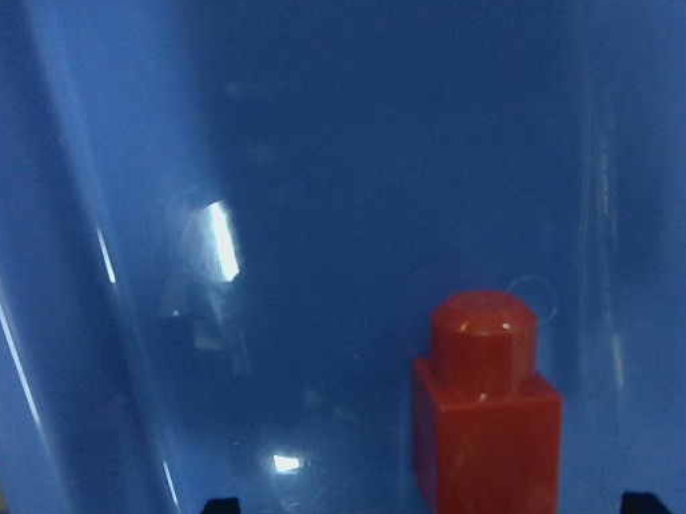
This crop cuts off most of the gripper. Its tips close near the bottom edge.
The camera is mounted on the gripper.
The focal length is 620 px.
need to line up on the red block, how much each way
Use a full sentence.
The gripper is lined up with the red block once it moves 1.4 cm to the right and 2.6 cm up.
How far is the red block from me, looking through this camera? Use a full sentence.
The red block has a depth from the camera of 14.8 cm.
